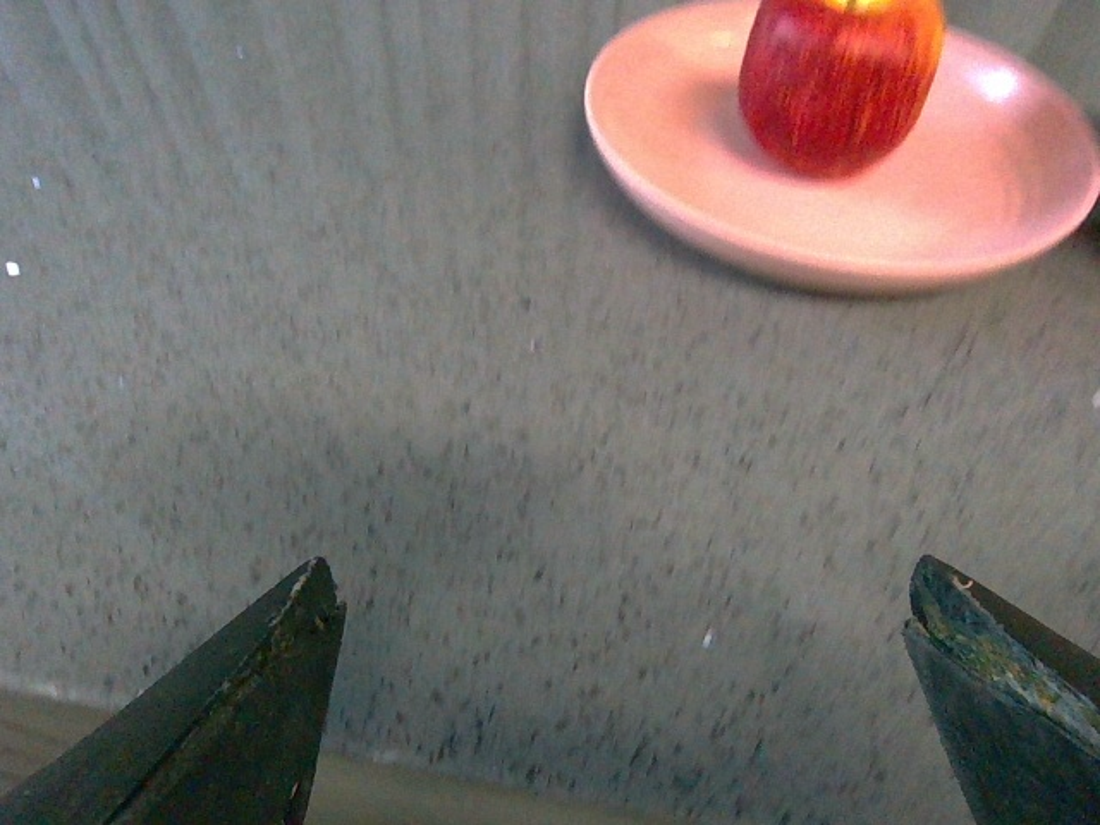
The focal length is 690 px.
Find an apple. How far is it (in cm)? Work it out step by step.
Pixel: (837, 73)
Opposite edges: (739, 88), (928, 88)
Apparent size = 928 - 739 = 189 px
Real size ≈ 6.6 cm
Depth = focal length * real size / apparent size = 690 * 6.6 / 189 = 24.1 cm
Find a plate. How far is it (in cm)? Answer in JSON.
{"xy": [990, 179], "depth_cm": 27.5}
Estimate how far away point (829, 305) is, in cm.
24.1
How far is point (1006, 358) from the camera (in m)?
0.23
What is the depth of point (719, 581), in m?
0.18
